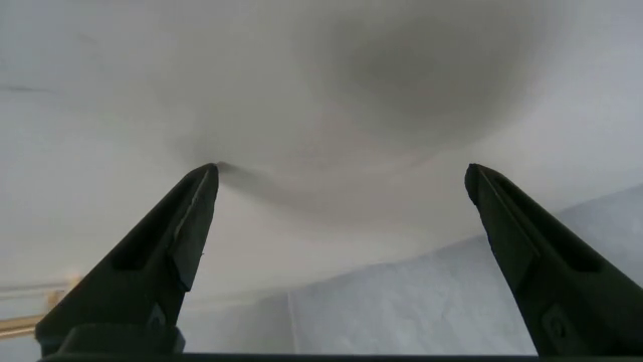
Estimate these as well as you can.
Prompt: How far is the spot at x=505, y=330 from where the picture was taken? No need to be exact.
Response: I'd estimate 56 cm.

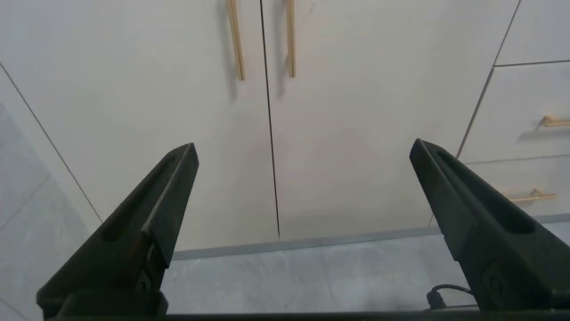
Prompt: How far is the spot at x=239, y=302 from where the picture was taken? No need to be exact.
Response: I'd estimate 73 cm.

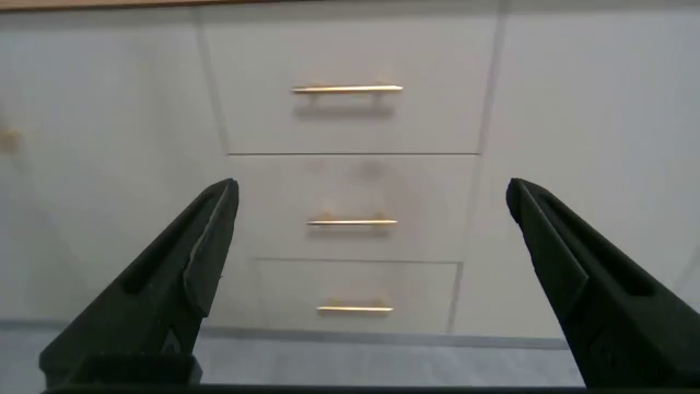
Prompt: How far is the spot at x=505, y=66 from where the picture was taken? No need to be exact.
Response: I'd estimate 48 cm.

